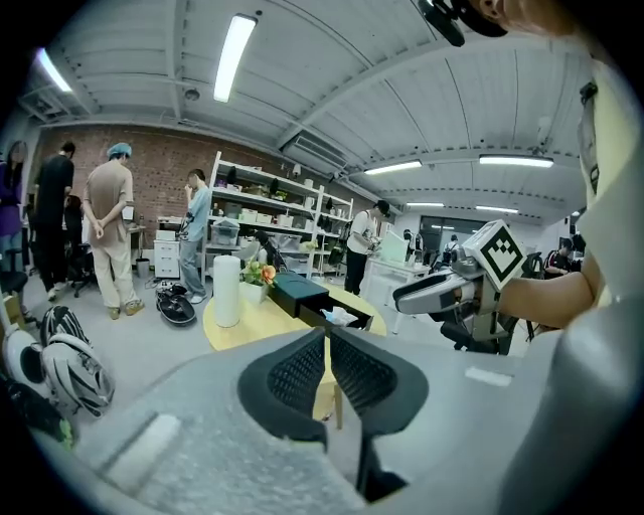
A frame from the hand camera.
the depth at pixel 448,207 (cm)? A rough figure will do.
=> Roughly 426 cm
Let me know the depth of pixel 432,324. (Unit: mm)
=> Roughly 1808 mm
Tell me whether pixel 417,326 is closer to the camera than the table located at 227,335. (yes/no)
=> No
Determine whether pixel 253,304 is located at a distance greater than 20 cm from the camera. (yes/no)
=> Yes
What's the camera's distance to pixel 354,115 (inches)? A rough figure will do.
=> Roughly 73 in
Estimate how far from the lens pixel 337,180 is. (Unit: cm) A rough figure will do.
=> Roughly 386 cm
